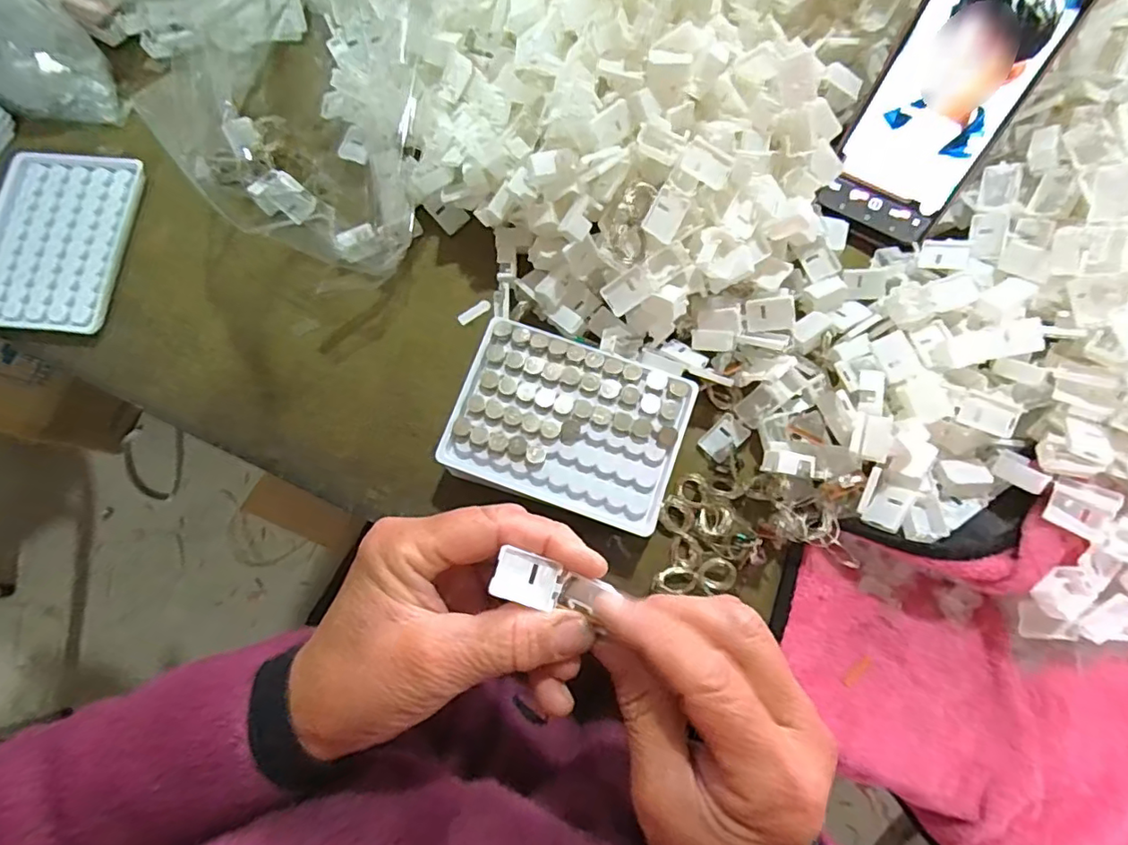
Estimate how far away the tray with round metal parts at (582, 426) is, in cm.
33.4
